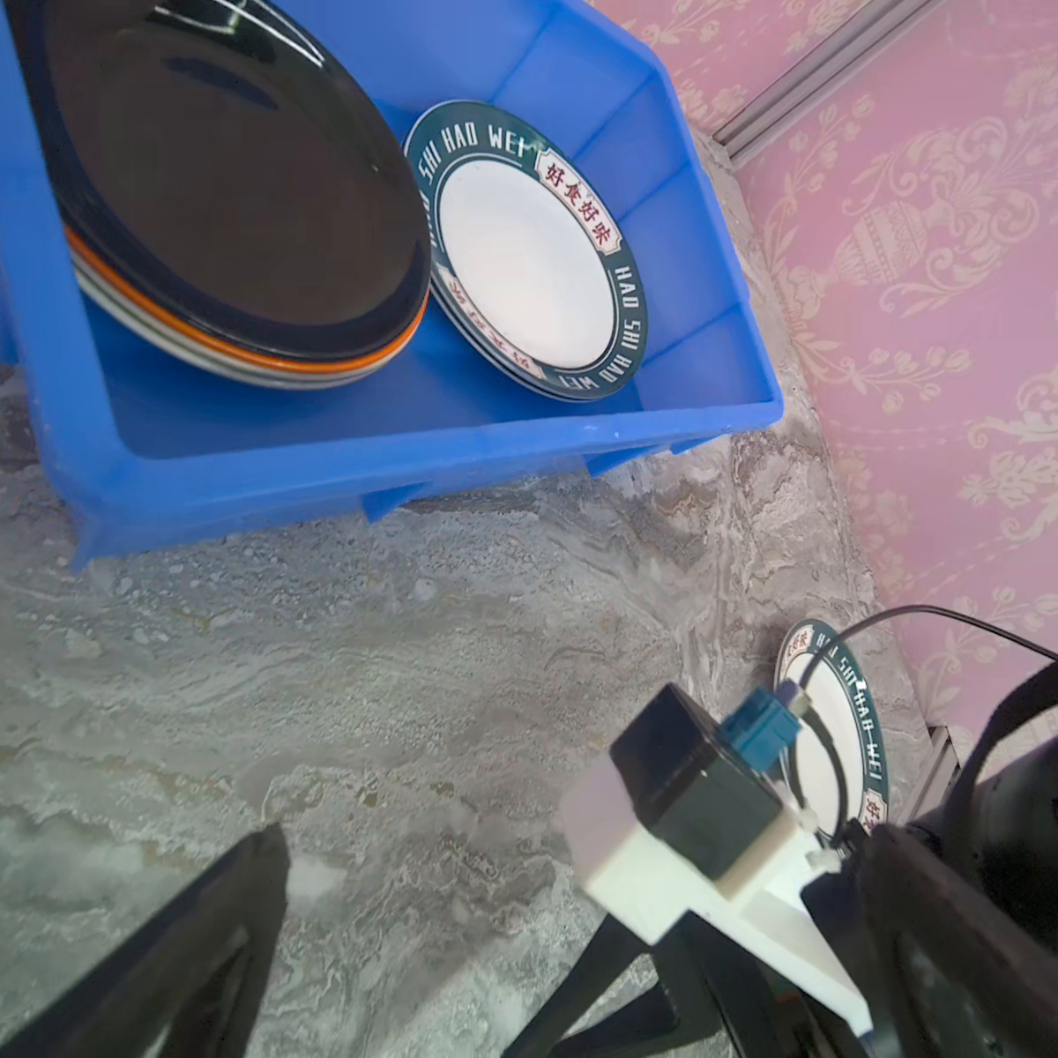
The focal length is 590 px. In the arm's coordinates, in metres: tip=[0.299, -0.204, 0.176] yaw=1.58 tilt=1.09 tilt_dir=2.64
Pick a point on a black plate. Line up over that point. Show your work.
Black plate: at (224, 156)
Where the gripper would land: (240, 832)
Gap right in the picture ≈ -0.063 m
Gap up in the picture ≈ 0.219 m
Picture right, in the arm's axes = (cos(yaw), sin(yaw)) = (cos(1.58), sin(1.58)) = (-0.009, 1.000)
Picture up, in the arm's axes = (-sin(yaw), cos(yaw)) = (-1.000, -0.009)
Move = gap right × picture right + gap up × picture up = -0.063 × (-0.009, 1.000) + 0.219 × (-1.000, -0.009) = (-0.218, -0.065) m
New position = tip + move = (0.299, -0.204) + (-0.218, -0.065) = (0.081, -0.269) m
Distance to move = √((-0.218)² + (-0.065)²) = 0.227 m
Already lined up (within 0.02 m)? 0.227 ≥ 0.02, so no
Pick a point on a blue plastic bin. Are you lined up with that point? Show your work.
Blue plastic bin: at (347, 450)
Where the gripper would land: (240, 832)
Gap right in the picture ≈ -0.020 m (as if seen from straight overhead; perspective puts the point's pixel right of the landing spot)
Gap up in the picture ≈ 0.090 m
Picture right, in the arm's axes = (cos(yaw), sin(yaw)) = (cos(1.58), sin(1.58)) = (-0.009, 1.000)
Picture up, in the arm's axes = (-sin(yaw), cos(yaw)) = (-1.000, -0.009)
Move = gap right × picture right + gap up × picture up = -0.020 × (-0.009, 1.000) + 0.090 × (-1.000, -0.009) = (-0.090, -0.021) m
New position = tip + move = (0.299, -0.204) + (-0.090, -0.021) = (0.209, -0.225) m
Distance to move = √((-0.090)² + (-0.021)²) = 0.092 m
Lined up (within 0.02 m)? 0.092 ≥ 0.02, so no
